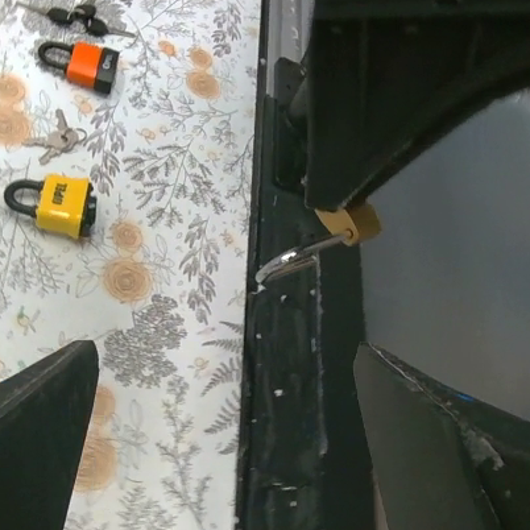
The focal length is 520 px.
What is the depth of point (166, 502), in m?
0.37
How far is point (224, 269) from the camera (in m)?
0.47
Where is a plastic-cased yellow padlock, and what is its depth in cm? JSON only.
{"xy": [66, 206], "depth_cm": 40.1}
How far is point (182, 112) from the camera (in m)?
0.53
